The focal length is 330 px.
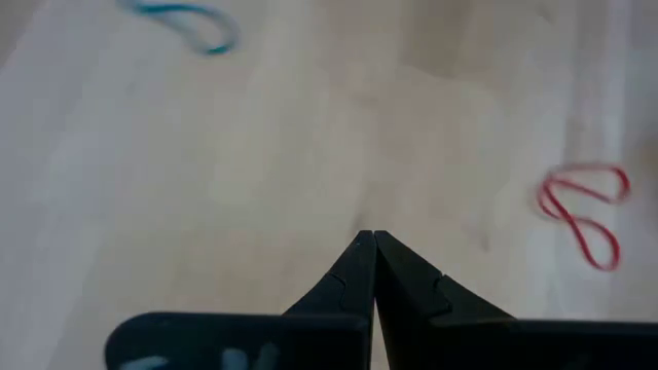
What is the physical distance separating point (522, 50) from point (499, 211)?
134 mm

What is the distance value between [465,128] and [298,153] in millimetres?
122

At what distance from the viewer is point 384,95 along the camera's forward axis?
0.774 feet

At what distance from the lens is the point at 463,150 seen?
236mm

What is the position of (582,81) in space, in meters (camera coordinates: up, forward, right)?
(0.086, 0.265, 0.201)

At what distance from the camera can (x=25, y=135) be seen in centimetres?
19.6

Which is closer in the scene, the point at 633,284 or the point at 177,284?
the point at 177,284

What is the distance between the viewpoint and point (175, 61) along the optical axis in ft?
0.72

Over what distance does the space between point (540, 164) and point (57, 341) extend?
32.4 cm

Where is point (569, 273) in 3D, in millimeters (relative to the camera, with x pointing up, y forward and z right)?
(-59, 230, 165)

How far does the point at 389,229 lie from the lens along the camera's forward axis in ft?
0.71

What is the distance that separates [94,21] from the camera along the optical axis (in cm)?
21.6

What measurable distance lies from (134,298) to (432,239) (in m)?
0.18

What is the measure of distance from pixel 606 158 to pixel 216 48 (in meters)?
0.30

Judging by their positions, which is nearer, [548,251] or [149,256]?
[149,256]

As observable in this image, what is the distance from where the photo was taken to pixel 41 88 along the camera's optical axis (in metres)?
0.20

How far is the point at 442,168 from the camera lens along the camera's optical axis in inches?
9.11

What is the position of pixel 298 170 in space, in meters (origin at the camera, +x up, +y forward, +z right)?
(0.012, 0.216, -0.022)

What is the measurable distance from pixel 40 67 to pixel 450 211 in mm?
278

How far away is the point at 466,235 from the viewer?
0.22m
